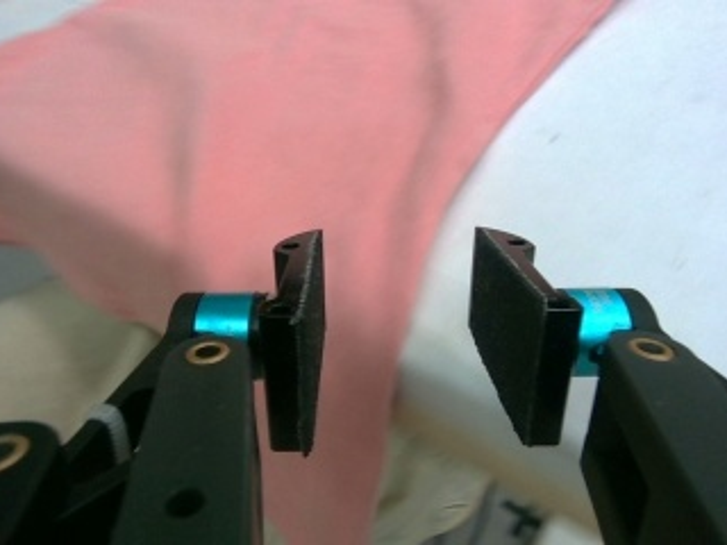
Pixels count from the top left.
Is point (x=369, y=146) nearer the camera than point (x=639, y=339), or is it the reverse?
=> point (x=639, y=339)
When you look at this photo, can you tell me which of the two, point (x=637, y=348) or point (x=126, y=191), is positioned farther away from the camera that took it?
=> point (x=126, y=191)
Give me the range from the camera to point (x=664, y=30). Answer in inches. Leave out the unit.
=> 8.2
i need the depth for point (x=301, y=334)
Answer in inches. Leave out the unit.
=> 2.9
Report the point-to-point distance between point (x=664, y=30) and point (x=639, y=339). Answer in inches. Leave out the unit.
=> 7.7
For this image, is point (x=264, y=141) less than 6 inches away from the camera?
=> Nope.
